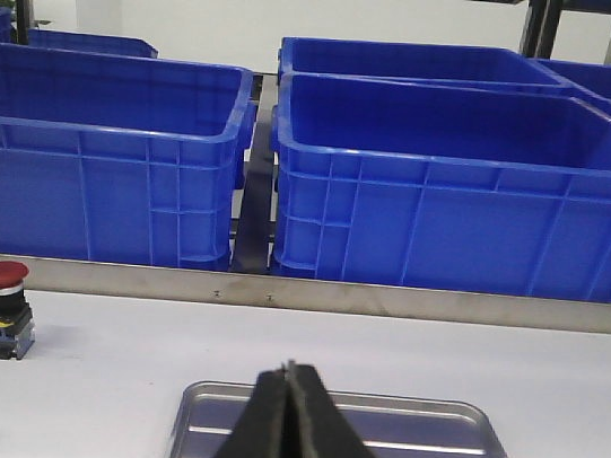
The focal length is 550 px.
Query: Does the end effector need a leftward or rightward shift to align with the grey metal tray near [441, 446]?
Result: Right!
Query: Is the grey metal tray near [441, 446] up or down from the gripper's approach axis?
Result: The gripper should go down.
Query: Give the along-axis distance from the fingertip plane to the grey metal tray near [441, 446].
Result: Around 23.9 cm to go.
